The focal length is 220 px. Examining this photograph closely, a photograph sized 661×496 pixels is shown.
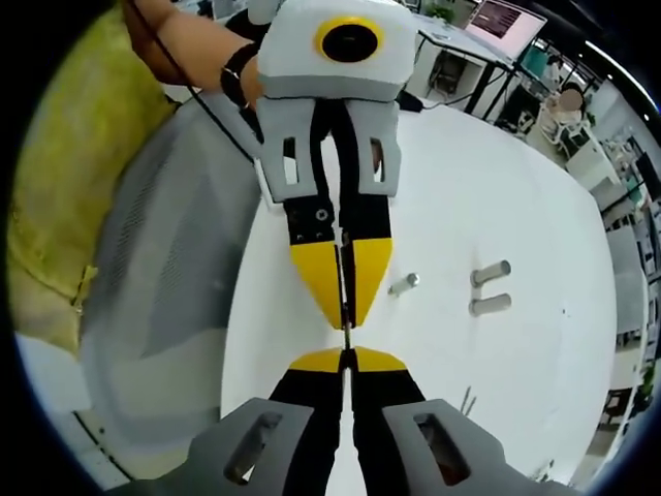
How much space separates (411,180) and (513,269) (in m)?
0.223

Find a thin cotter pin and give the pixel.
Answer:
(347, 339)

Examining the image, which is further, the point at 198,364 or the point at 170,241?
the point at 198,364

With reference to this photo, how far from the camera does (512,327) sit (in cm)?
24.2

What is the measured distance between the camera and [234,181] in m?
0.257

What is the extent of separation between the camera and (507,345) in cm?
23.2

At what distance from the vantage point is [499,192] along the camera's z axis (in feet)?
1.063

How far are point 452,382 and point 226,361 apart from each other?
0.918 ft

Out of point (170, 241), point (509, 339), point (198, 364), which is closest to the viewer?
point (170, 241)

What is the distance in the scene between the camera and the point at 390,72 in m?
0.079

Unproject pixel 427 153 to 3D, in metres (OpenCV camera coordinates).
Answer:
(0.151, -0.172, 0.336)

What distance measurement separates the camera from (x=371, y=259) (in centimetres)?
10.4

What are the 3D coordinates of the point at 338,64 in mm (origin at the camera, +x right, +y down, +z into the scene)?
(-1, -86, 73)

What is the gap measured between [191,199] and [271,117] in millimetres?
173

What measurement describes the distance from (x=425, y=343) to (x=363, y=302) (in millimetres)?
178

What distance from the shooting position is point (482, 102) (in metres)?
1.265

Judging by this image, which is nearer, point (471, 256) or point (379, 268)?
point (379, 268)

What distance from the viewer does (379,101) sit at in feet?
0.336
